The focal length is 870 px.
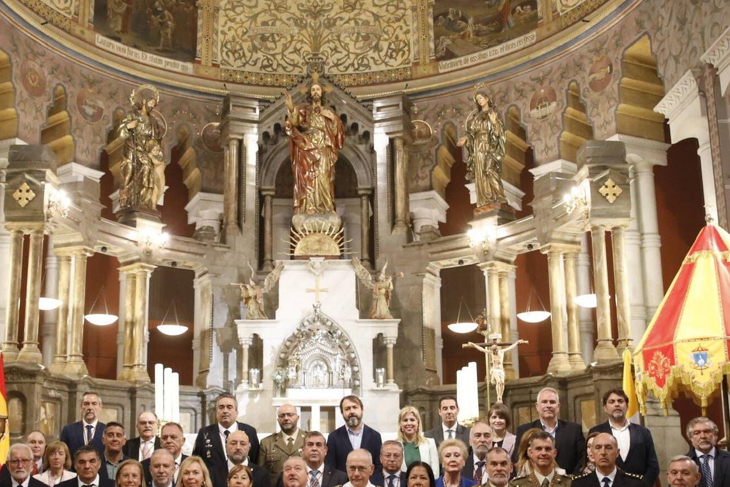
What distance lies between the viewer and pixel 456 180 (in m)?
16.2

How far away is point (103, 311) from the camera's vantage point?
48.4ft

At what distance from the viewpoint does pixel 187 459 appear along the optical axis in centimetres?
479

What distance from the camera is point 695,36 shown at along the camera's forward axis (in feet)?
32.8

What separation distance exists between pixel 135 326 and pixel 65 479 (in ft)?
28.5

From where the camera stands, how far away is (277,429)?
12747 millimetres

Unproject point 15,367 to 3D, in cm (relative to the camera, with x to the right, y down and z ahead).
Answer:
(-456, 161, 1101)

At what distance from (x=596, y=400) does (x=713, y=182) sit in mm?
3344

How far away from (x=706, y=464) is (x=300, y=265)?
9105mm

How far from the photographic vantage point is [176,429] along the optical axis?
17.6 feet

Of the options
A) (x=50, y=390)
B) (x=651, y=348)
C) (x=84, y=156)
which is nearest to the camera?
(x=651, y=348)

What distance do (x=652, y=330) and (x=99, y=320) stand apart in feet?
28.3

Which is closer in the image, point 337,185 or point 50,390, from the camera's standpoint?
point 50,390

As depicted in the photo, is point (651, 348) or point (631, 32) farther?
point (631, 32)

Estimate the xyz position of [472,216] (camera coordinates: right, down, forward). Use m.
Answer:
(1.89, -0.46, 15.68)

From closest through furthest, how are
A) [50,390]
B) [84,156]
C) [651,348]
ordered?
[651,348]
[50,390]
[84,156]

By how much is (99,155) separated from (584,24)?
310 inches

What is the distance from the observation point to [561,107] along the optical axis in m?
13.7

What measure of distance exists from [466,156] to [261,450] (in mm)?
9783

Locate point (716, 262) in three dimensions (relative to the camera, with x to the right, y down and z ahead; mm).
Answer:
(2719, 153, 6924)

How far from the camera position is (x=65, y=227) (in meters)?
12.7

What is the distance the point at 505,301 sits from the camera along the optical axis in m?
13.7

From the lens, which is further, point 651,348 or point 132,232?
point 132,232
